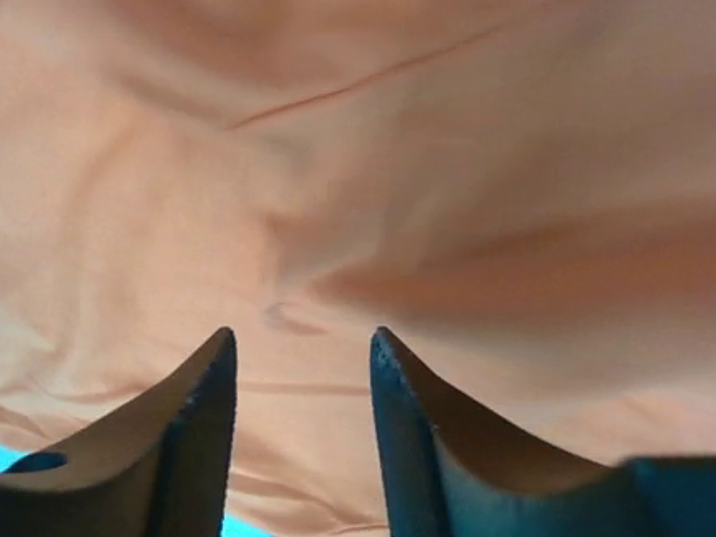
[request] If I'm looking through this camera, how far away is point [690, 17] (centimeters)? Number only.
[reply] 12.0
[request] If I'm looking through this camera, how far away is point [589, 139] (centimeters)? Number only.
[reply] 14.0
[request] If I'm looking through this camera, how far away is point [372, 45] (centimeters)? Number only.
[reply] 13.5
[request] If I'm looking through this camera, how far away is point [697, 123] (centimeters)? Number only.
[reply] 13.3
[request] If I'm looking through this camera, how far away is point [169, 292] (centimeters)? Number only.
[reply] 20.2
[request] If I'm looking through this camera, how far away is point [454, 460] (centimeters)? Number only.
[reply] 7.5
